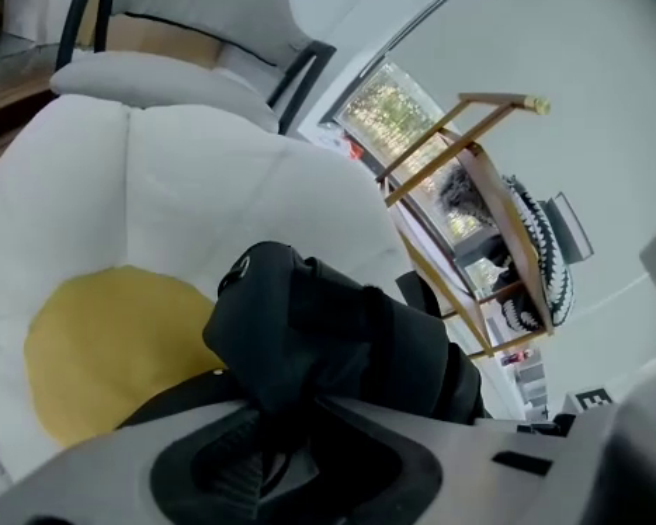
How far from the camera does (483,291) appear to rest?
1066 millimetres

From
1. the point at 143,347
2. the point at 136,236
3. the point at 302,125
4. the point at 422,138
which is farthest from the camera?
the point at 302,125

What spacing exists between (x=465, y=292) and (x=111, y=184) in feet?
3.409

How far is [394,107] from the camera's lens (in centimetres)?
90.5

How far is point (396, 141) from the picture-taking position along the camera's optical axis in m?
0.972

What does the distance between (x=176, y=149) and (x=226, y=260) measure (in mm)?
193

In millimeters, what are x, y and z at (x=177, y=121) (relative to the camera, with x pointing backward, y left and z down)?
(-216, 188, -197)

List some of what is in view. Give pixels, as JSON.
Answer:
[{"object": "backpack", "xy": [333, 337]}]

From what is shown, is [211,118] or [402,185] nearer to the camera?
[211,118]

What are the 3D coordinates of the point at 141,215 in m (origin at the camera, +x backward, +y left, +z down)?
(-0.247, 0.277, -0.082)

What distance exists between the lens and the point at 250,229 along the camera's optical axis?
13.10 inches

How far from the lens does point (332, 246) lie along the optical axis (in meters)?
0.369

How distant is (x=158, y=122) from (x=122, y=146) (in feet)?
0.194

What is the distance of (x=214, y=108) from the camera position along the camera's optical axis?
238 mm

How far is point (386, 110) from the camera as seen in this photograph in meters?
0.912

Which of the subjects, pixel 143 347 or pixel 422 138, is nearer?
pixel 143 347

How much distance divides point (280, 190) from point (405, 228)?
15.95 inches

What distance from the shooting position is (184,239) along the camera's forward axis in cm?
29.5
